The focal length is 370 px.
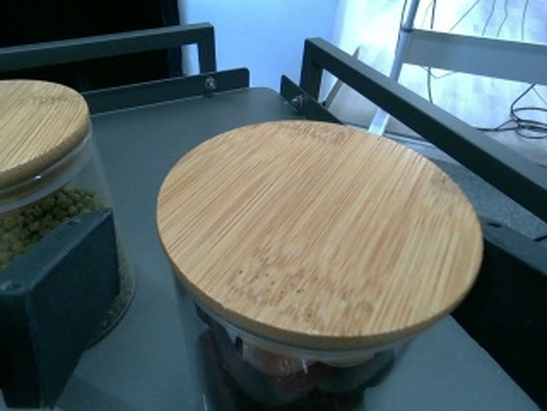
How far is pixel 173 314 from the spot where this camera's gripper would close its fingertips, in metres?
0.072

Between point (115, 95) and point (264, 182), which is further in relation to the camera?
point (115, 95)

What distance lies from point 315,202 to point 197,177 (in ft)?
0.080

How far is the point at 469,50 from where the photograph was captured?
1493 mm

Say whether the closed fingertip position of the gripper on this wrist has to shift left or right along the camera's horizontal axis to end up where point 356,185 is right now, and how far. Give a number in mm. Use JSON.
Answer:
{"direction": "right", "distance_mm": 17}

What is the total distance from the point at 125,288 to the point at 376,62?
7.555 feet

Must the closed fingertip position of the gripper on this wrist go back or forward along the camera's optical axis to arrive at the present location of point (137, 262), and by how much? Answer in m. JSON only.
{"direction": "forward", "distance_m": 0.063}

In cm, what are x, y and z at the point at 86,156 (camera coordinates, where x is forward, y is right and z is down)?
(11.1, -5.9, -1.5)

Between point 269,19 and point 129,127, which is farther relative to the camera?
point 269,19

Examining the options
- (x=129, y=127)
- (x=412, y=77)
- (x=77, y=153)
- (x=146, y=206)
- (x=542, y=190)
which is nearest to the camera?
(x=77, y=153)

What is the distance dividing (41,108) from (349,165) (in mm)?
98

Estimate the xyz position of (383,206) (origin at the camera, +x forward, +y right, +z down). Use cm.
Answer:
(7.0, 2.0, 0.0)

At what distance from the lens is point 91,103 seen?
276 millimetres

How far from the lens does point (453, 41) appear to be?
1.492 meters

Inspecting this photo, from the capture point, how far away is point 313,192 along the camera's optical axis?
0.258 feet

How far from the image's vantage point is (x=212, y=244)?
69 mm

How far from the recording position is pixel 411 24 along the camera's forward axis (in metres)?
1.488

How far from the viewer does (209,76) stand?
30.5 centimetres

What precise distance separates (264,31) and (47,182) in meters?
1.653

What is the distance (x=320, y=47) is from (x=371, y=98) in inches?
2.55

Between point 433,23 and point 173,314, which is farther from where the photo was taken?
point 433,23

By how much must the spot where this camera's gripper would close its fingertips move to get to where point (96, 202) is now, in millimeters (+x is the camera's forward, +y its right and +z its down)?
(8, -59, -7)

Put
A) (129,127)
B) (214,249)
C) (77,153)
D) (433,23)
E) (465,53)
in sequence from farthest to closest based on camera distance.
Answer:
(433,23)
(465,53)
(129,127)
(77,153)
(214,249)

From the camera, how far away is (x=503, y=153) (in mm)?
162

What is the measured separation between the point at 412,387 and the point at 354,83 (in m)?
0.167

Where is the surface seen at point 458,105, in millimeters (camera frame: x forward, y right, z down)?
(1854, 882, -480)

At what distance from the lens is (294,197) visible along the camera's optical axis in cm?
8.1
